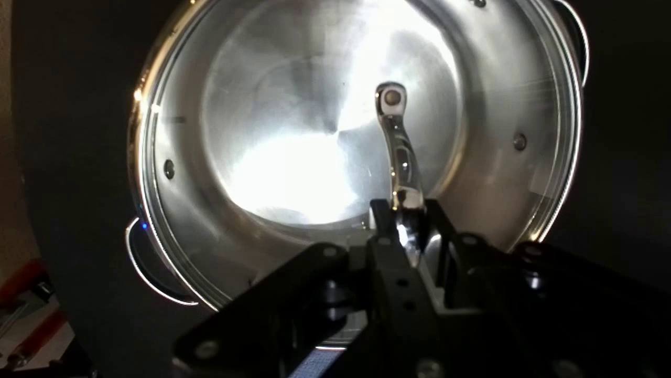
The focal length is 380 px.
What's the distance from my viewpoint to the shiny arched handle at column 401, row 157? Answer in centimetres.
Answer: Around 17.0 cm.
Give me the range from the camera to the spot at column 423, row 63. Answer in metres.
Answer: About 0.298 m from the camera.
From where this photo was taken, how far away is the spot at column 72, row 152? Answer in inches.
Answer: Roughly 11.9 in from the viewpoint.
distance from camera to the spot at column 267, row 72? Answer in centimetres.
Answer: Roughly 29.4 cm from the viewpoint.
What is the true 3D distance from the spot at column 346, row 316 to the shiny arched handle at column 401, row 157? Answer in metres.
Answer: Close to 0.076 m.
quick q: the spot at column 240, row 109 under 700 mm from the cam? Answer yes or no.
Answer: Yes
